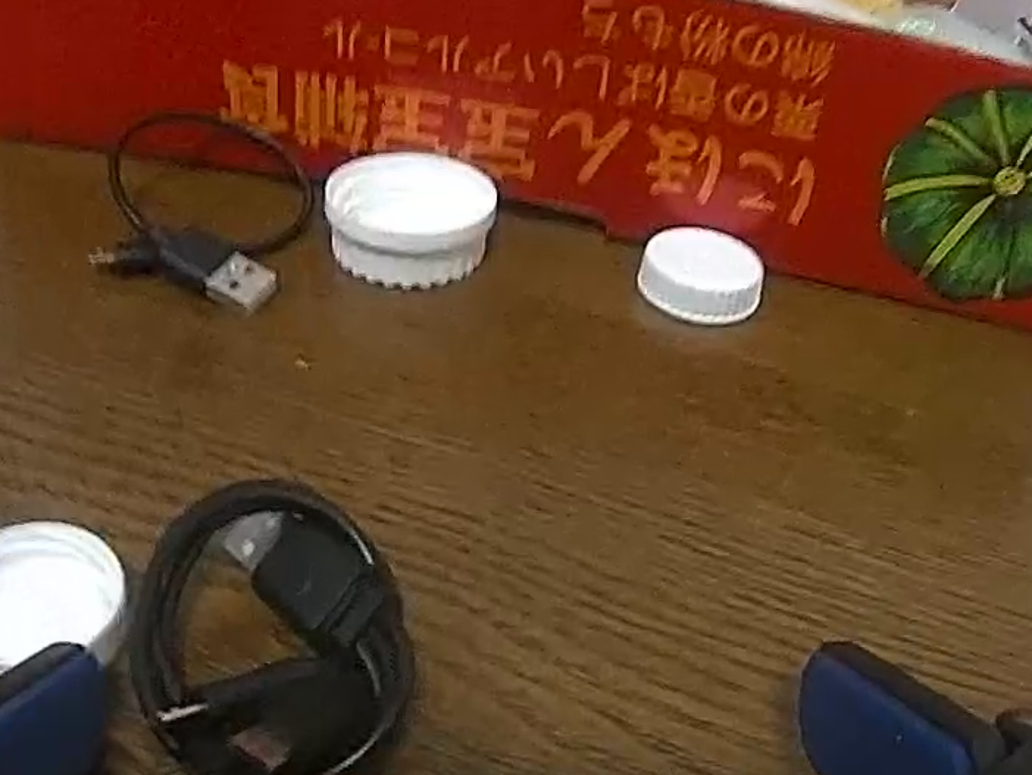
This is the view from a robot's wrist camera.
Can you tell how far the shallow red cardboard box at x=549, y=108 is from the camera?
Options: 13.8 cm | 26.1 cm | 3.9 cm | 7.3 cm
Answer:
26.1 cm
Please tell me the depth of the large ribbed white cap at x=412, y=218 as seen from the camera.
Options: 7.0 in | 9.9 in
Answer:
9.9 in
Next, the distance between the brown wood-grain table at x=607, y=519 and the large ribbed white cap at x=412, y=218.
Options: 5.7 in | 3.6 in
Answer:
3.6 in
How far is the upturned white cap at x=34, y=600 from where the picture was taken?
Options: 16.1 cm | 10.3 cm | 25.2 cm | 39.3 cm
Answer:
16.1 cm
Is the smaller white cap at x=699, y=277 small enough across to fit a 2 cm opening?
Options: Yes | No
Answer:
No
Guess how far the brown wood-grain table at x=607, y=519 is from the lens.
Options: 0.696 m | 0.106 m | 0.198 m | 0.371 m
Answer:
0.198 m
